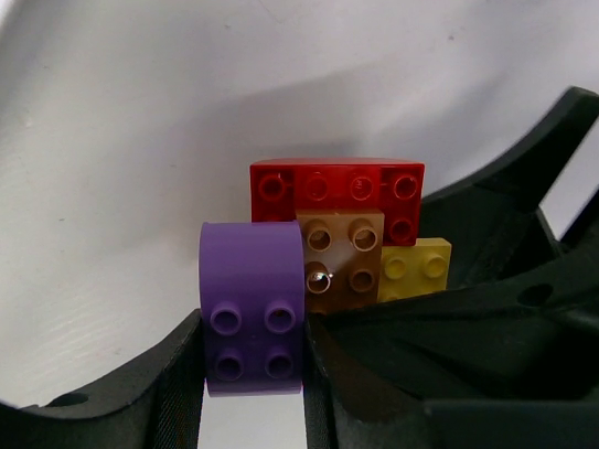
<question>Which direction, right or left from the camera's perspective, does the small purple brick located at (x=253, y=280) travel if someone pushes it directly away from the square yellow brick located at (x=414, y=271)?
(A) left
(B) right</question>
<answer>(A)</answer>
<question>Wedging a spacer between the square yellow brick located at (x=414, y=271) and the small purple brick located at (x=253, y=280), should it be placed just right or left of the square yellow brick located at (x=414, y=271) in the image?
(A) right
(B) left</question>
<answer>(B)</answer>
